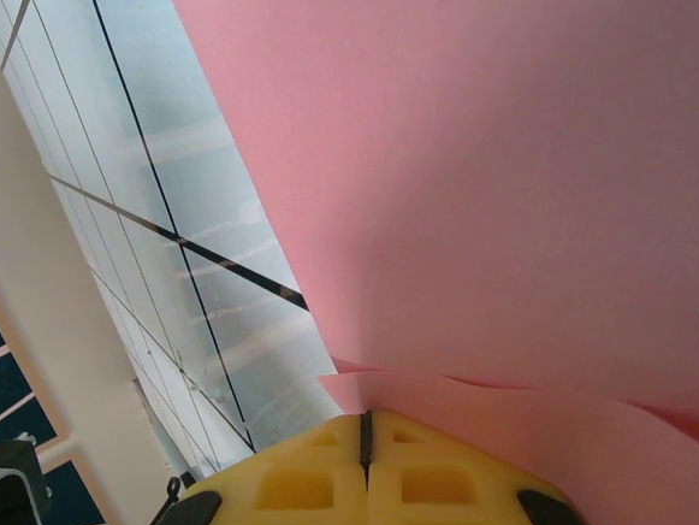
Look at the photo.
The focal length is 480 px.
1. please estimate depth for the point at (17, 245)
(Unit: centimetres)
I'd say 56.5 cm.
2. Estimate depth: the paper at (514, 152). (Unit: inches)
1.9 in.
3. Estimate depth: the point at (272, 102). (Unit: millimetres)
The camera is 82 mm from the point at (272, 102).
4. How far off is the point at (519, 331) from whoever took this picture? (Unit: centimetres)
I'd say 5.8 cm.
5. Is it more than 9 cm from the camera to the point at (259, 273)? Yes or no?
Yes
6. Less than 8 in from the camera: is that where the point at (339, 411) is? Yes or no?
Yes
